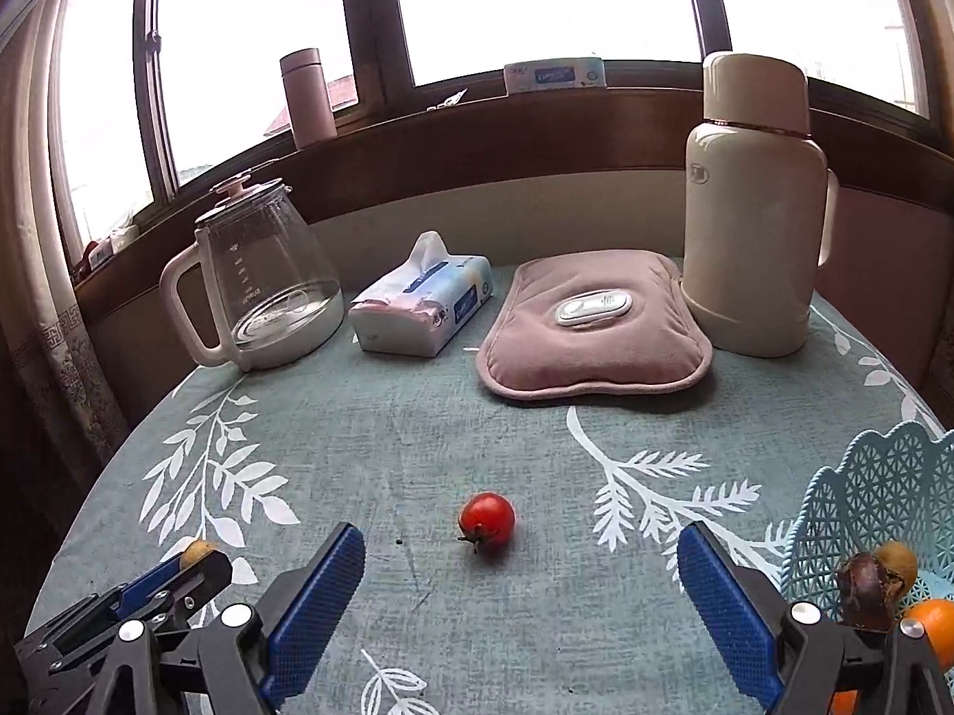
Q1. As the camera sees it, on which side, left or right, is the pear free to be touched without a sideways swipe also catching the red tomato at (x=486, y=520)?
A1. Left

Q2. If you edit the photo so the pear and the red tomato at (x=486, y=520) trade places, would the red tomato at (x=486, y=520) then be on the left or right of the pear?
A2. Left

